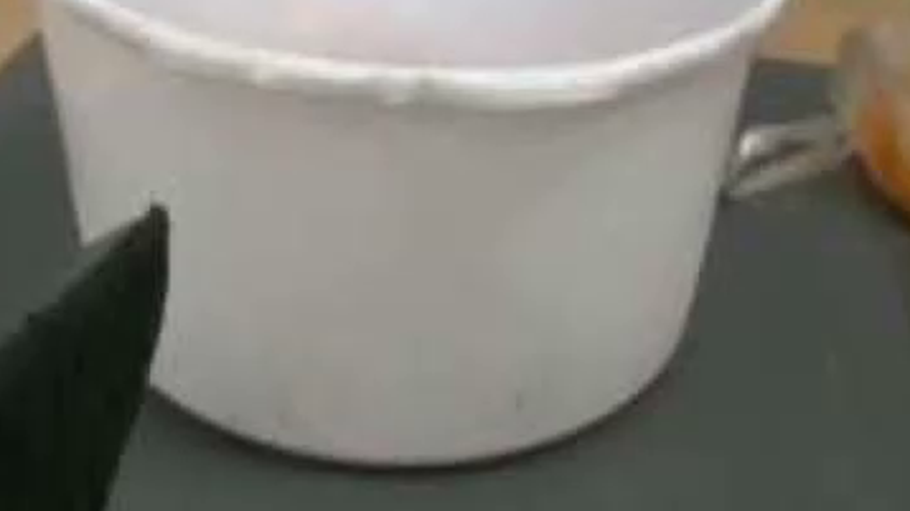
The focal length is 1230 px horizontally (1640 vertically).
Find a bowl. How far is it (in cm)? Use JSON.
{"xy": [400, 123], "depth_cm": 26.6}
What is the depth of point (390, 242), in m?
0.28
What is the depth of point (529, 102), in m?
0.27
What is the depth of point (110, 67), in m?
0.28
